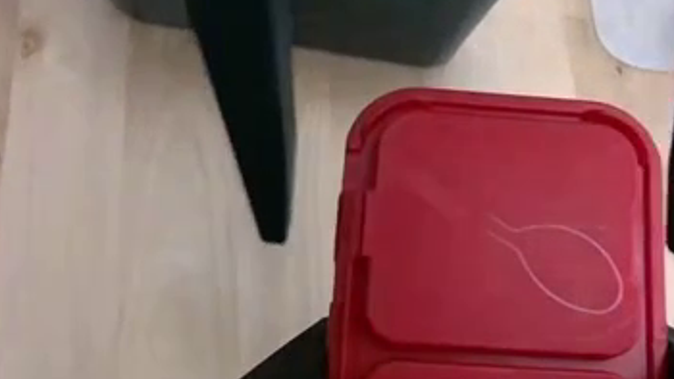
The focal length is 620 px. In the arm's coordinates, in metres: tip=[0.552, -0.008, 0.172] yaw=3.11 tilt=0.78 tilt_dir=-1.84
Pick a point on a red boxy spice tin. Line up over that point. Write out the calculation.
Red boxy spice tin: pixel (501, 329)
Spot straight below the gripper: (484, 341)
Gap right in the image ≈ -0.007 m (as if seen from straight overhead; perspective puts the point's pixel right of the landing spot)
Gap up in the image ≈ -0.004 m
Image right, in the arm's axes = (cos(yaw), sin(yaw)) = (cos(3.11), sin(3.11)) = (-1.000, 0.032)
Image up, in the arm's axes = (-sin(yaw), cos(yaw)) = (-0.032, -1.000)
Move = gap right · image right + gap up · image up = -0.007 · (-1.000, 0.032) + (-0.004) · (-0.032, -1.000) = (0.007, 0.004) m
Target = tip + move = (0.552, -0.008) + (0.007, 0.004) = (0.559, -0.004) m
Distance to move = √(0.007² + 0.004²) = 0.008 m
Lined up to begin with (within 0.02 m)? 0.008 < 0.02, so yes
